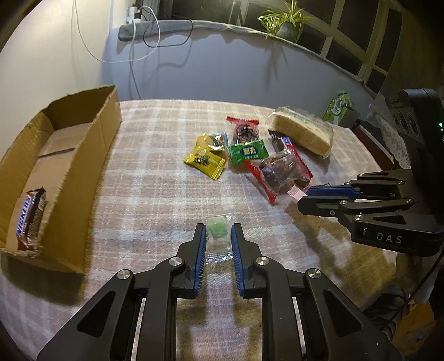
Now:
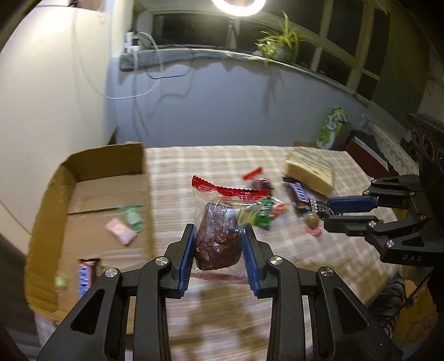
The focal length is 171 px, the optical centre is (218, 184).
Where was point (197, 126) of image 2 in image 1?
[194, 97]
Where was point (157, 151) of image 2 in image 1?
[136, 102]
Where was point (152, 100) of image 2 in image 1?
[149, 69]
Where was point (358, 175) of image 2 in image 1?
[362, 152]
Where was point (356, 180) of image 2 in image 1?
[359, 156]
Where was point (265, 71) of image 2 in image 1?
[267, 46]
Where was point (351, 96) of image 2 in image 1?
[358, 84]
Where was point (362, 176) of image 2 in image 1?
[366, 155]
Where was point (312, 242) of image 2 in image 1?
hidden
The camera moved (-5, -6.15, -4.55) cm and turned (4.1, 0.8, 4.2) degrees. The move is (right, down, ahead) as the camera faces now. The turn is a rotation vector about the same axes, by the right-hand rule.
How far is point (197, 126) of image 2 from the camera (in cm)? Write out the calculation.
Match in image 1: (194, 97)
Lens distortion: too large to triangulate
Depth by eye ≈ 76.2 cm
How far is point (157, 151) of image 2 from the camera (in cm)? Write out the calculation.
Match in image 1: (136, 102)
Lens distortion: too large to triangulate
Depth by eye ≈ 33.5 cm
